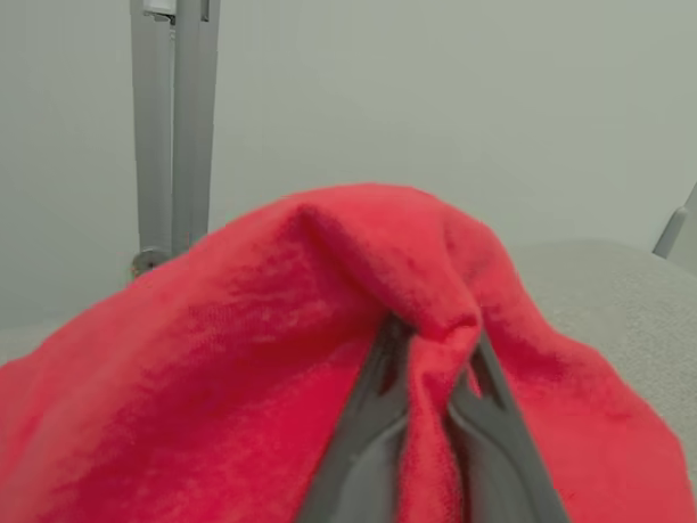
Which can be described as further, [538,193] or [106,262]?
[538,193]

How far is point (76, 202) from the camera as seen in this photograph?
55.4 centimetres

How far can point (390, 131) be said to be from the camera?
68.2 cm

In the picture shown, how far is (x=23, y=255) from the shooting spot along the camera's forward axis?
55.3 centimetres

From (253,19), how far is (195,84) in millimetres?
82

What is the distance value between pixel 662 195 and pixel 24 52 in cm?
104.3

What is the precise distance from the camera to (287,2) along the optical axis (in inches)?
21.79

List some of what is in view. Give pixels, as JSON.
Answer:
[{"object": "garment", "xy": [134, 452]}]

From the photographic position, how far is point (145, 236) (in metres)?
0.606

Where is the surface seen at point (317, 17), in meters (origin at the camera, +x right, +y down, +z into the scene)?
(-0.030, -0.242, 0.573)

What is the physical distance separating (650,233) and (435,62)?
0.704 metres

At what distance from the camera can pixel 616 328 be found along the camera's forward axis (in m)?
0.413

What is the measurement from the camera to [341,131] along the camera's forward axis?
0.651m

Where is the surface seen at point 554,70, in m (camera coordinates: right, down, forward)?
(0.281, -0.262, 0.750)

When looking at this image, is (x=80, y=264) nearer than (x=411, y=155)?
Yes

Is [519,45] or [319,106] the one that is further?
[519,45]

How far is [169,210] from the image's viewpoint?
1.984 ft

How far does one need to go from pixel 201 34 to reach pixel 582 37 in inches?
19.84
